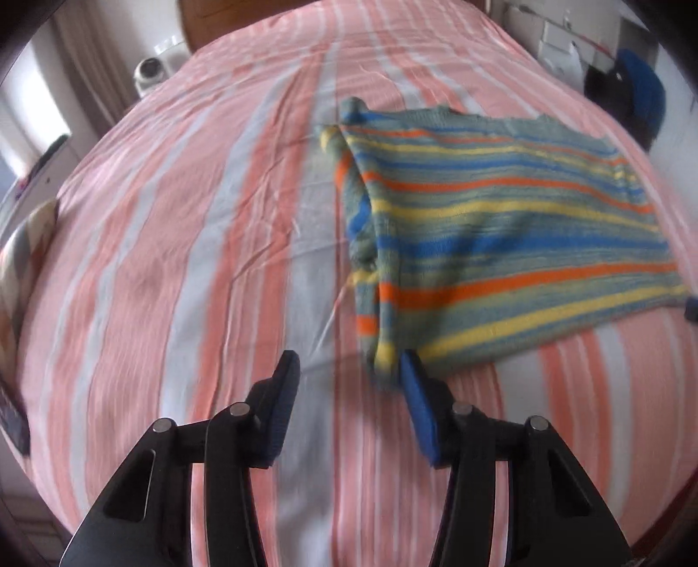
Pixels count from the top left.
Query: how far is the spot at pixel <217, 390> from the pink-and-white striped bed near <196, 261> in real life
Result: ~9.2 cm.
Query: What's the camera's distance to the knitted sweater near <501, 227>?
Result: ~14.9 cm.
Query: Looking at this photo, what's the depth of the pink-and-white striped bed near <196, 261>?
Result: ~16.6 cm.
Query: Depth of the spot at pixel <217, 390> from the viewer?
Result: ~12.4 cm.
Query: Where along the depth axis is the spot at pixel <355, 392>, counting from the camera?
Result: ~11.9 cm.
